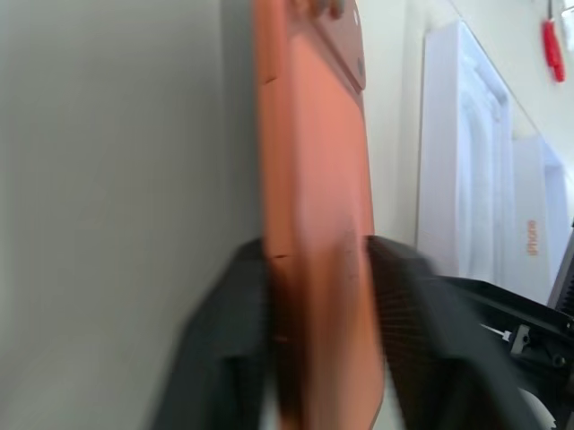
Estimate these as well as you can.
Pixel <268, 241> sits three inches from the camera.
From the lens, pixel <276, 263> is about three inches away.
A straight line from pixel <135, 104> to pixel <268, 241> would be two inches long.
